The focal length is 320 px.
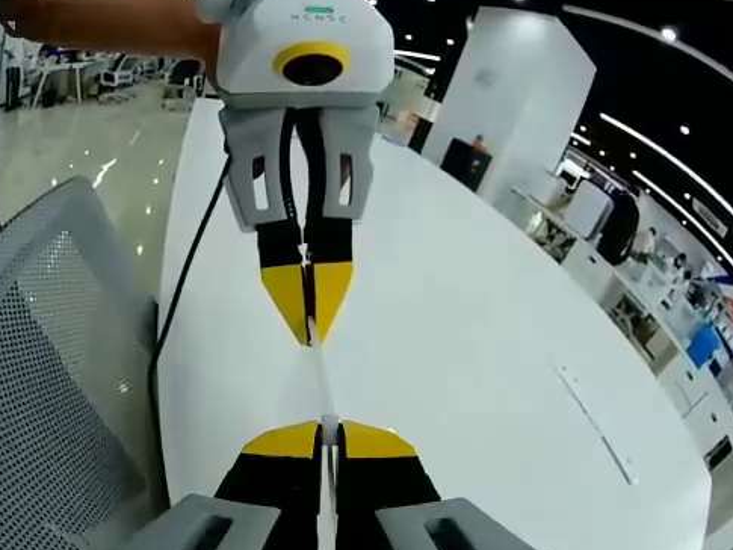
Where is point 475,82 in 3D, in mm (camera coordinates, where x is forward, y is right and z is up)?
(2422, 1044, 1726)

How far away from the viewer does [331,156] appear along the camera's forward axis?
0.530 feet

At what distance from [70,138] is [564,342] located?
4335 millimetres

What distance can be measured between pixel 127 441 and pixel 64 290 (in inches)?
5.09

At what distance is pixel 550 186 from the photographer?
2.264 metres

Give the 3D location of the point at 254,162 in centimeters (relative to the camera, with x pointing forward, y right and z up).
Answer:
(15.1, -5.7, 5.8)

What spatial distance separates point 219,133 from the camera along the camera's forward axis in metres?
0.802

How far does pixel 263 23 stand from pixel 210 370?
0.891ft

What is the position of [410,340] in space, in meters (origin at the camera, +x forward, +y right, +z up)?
(0.409, 0.058, -0.085)

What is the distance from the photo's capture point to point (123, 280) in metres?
0.251

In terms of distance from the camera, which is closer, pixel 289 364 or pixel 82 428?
pixel 82 428

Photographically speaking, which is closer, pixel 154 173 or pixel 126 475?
pixel 126 475

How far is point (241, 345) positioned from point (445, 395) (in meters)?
0.237

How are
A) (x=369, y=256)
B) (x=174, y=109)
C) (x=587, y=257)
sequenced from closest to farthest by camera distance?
1. (x=369, y=256)
2. (x=587, y=257)
3. (x=174, y=109)

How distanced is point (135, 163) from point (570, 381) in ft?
10.727

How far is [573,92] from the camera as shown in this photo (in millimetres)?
2097

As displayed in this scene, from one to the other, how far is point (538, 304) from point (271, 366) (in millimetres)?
639

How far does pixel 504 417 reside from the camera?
356 millimetres

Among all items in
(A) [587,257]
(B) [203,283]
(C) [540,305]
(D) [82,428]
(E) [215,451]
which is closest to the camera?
(D) [82,428]

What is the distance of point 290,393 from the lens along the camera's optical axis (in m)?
0.279

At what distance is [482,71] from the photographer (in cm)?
232.0

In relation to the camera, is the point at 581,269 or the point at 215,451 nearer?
the point at 215,451

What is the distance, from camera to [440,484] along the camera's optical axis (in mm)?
254
